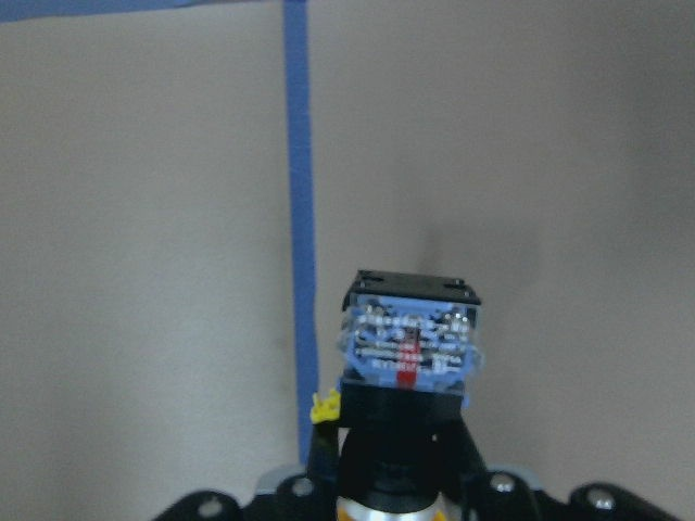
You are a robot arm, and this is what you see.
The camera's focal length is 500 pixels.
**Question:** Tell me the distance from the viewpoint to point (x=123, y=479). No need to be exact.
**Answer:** 23cm

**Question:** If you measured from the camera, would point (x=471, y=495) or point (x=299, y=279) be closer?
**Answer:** point (x=471, y=495)

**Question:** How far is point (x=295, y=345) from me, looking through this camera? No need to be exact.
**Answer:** 22cm

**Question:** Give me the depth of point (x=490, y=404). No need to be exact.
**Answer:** 21cm

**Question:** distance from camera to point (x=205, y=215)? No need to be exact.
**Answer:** 22cm

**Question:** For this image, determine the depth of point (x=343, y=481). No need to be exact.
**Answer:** 14cm

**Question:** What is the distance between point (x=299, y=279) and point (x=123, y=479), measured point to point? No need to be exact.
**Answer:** 12cm

